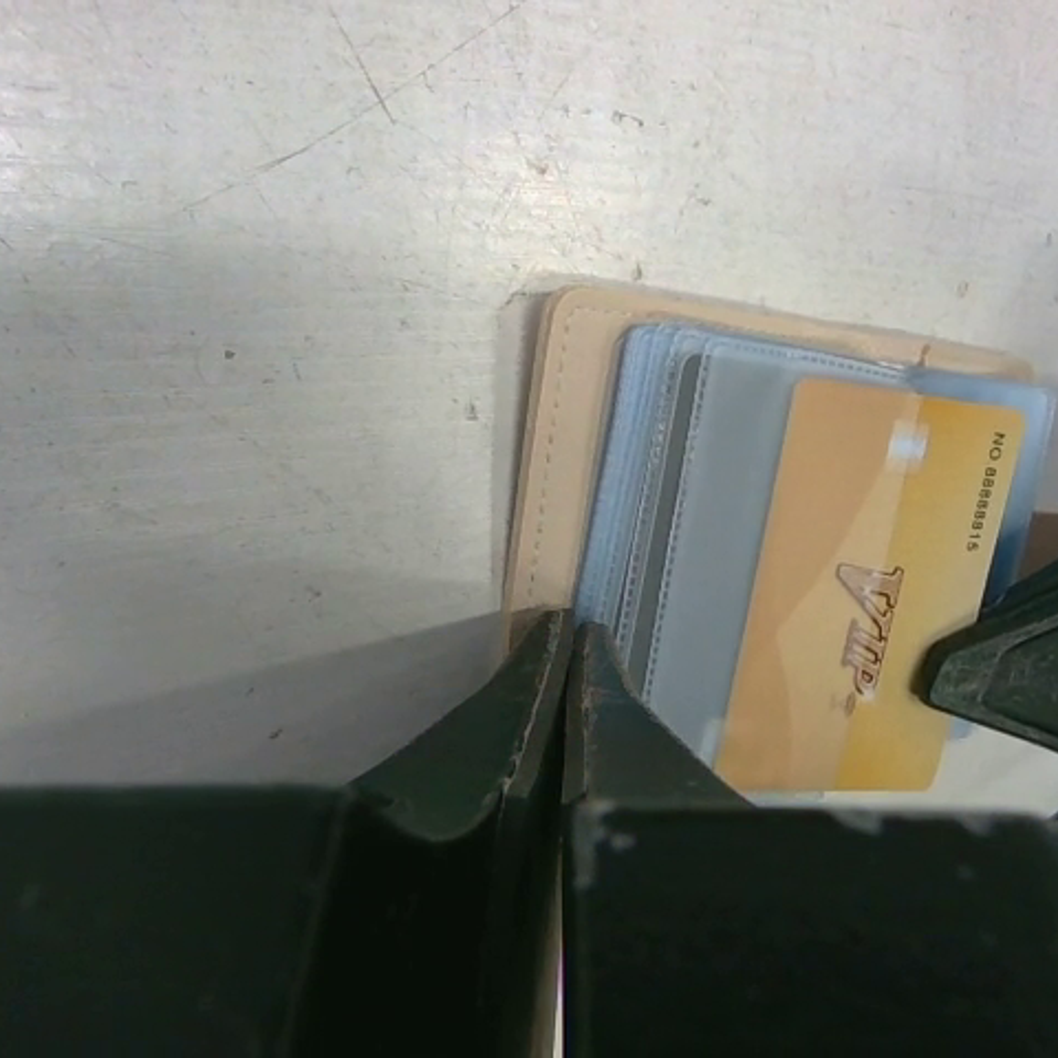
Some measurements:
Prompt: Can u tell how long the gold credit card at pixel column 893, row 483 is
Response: 8.2 cm

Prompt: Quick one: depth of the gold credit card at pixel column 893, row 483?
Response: 16.9 cm

